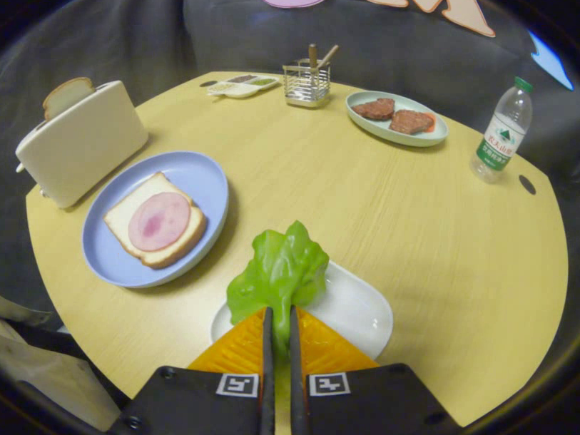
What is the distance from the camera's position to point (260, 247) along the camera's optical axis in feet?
0.523

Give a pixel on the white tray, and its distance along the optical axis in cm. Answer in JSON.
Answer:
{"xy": [354, 310], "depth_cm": 18.4}

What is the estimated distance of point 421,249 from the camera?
0.227 meters

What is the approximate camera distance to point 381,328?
0.564 ft

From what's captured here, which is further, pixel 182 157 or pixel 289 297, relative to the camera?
pixel 182 157

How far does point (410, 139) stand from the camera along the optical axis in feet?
1.057

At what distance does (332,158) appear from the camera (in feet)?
1.065

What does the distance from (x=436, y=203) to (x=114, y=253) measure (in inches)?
16.19

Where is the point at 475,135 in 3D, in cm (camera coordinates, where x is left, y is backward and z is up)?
(-43.8, -38.9, 22.4)

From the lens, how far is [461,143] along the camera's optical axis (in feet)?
1.177

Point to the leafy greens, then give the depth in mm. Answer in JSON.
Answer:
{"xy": [280, 273], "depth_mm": 147}

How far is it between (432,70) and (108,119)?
738 millimetres

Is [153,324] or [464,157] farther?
[464,157]

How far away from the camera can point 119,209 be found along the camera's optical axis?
0.240 metres

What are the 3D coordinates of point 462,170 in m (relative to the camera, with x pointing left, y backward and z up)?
(-0.289, -0.307, 0.091)

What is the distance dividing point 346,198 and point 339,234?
5.9cm

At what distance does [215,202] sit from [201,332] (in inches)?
6.45

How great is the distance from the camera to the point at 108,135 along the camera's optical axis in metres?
0.277

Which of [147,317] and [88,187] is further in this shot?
[88,187]
